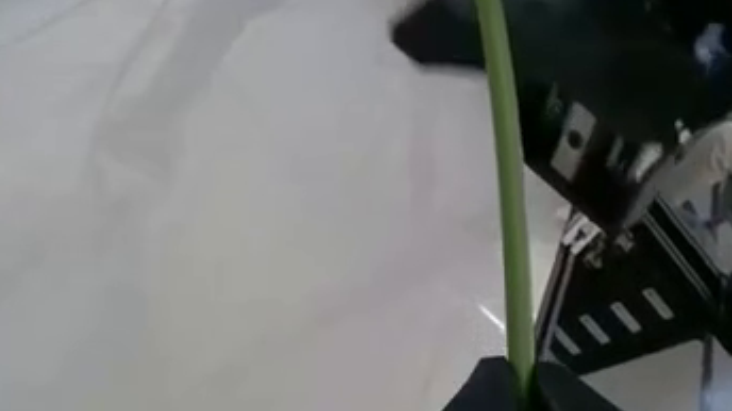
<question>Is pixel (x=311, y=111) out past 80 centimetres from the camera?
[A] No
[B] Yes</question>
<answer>A</answer>
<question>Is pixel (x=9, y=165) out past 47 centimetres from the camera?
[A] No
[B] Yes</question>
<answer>A</answer>
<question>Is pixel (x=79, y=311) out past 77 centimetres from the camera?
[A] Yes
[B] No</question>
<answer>B</answer>
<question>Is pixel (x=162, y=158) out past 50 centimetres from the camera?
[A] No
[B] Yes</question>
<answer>A</answer>
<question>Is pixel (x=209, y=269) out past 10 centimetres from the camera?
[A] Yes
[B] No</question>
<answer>A</answer>
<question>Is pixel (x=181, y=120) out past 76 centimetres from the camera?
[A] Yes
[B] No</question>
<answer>B</answer>
